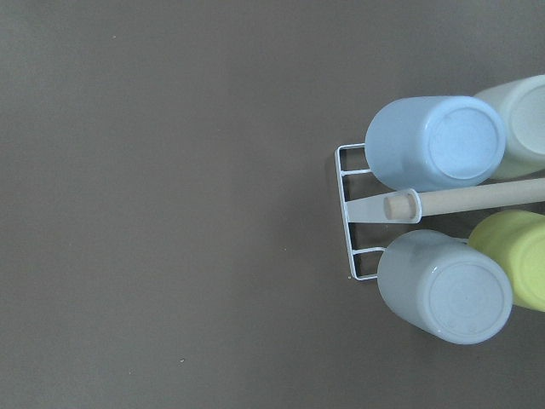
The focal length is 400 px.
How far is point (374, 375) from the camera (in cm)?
38.8
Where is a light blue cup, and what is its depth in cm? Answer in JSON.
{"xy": [428, 144], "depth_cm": 24.0}
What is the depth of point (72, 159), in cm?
38.7
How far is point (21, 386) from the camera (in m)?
0.375
